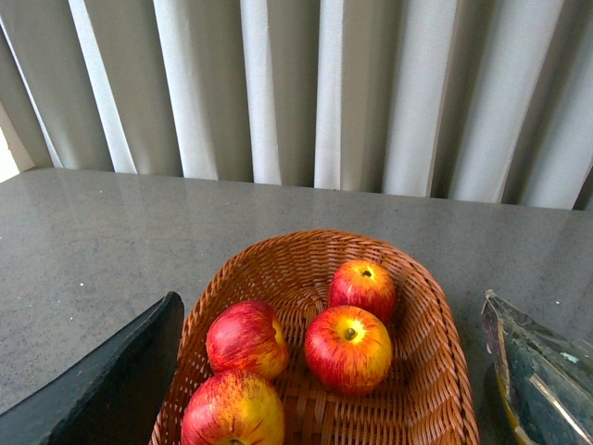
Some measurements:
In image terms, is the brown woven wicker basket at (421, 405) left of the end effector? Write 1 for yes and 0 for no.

0

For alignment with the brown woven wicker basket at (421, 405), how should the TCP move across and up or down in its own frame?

right: 3.8 in, down: 8.3 in

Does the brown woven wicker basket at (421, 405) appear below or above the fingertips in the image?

below

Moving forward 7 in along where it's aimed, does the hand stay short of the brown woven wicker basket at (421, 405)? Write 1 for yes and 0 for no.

0

